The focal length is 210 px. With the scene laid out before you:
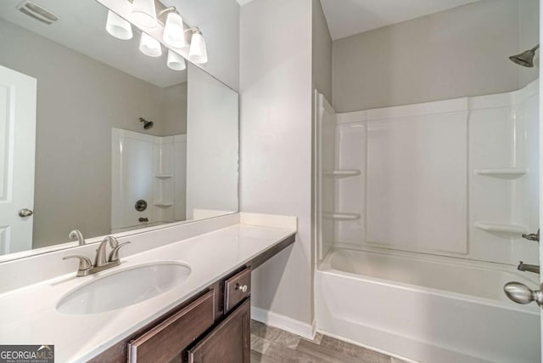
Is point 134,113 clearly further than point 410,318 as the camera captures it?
No

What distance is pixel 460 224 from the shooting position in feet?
5.90

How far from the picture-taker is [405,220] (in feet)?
6.50

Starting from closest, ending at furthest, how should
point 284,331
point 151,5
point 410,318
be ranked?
1. point 151,5
2. point 410,318
3. point 284,331

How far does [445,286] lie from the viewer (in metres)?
1.76

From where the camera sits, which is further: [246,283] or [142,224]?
[142,224]

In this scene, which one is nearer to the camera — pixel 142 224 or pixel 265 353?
pixel 142 224

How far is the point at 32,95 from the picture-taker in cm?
80

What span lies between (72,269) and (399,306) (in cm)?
175

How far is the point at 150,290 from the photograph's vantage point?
3.05 ft

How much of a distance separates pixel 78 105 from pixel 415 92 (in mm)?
2472

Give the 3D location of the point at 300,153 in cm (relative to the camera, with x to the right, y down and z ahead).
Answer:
(21, -20, 155)

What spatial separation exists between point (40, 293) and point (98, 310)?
182 millimetres

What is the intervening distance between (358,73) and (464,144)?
1.15 m

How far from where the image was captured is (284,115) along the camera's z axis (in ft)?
5.32

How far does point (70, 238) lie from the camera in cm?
86

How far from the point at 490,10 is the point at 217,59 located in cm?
225

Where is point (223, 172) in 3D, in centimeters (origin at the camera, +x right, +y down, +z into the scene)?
(-39, -7, 173)

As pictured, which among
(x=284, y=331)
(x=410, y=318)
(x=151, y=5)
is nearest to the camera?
(x=151, y=5)

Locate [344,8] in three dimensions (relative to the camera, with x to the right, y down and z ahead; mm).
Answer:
(630, -1503, 1862)

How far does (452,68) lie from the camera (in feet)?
6.14

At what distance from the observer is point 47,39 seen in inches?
33.2

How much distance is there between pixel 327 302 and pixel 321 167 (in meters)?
1.00
